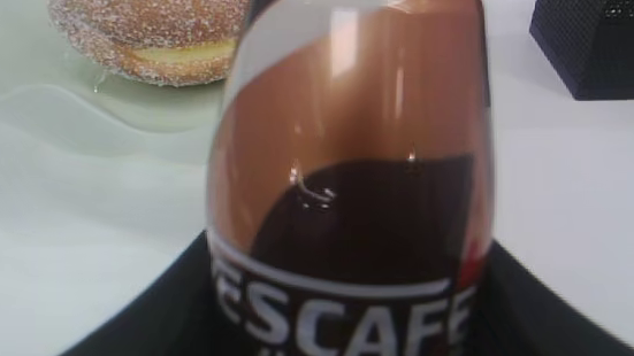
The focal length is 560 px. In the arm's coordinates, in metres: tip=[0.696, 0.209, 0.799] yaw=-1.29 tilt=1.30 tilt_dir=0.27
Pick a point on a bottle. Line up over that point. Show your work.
Bottle: at (357, 153)
Spot straight below the gripper: (343, 270)
Offset right in the image: about -0.001 m
Offset up in the image: about -0.017 m (measured in the arm's xy plane; from this camera angle, the point appears above the landing spot)
Image right, in the arm's axes = (cos(yaw), sin(yaw)) = (cos(-1.29), sin(-1.29)) = (0.277, -0.961)
Image up, in the arm's axes = (-sin(yaw), cos(yaw)) = (0.961, 0.277)
Move = offset right * image right + offset up * image up = -0.001 * (0.277, -0.961) + (-0.017) * (0.961, 0.277) = (-0.017, -0.004) m
New position = tip + move = (0.696, 0.209) + (-0.017, -0.004) = (0.679, 0.205) m
Distance to move = sqrt((-0.017)^2 + (-0.004)^2) = 0.017 m
Already lined up (within 0.02 m)? 0.017 < 0.02, so yes
